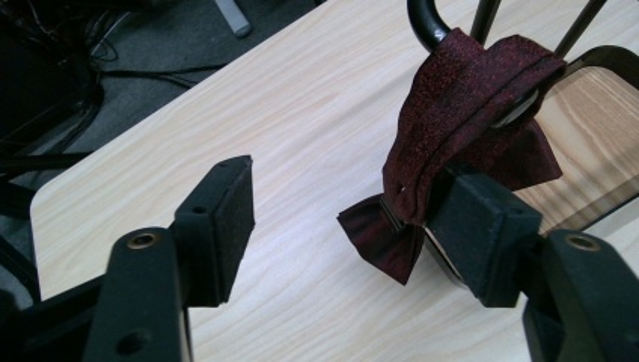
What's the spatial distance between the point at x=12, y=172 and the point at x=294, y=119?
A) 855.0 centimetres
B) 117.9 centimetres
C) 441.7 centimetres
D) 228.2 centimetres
B)
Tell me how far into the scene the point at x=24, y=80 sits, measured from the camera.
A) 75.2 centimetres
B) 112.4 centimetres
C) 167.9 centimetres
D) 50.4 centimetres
B)
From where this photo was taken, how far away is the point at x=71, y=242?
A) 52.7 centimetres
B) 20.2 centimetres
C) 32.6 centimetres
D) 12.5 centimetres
C)
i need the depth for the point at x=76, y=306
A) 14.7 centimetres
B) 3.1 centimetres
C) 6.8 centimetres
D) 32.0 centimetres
C)
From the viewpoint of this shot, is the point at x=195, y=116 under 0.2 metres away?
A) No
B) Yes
A)
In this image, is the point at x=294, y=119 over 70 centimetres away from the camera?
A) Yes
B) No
B)
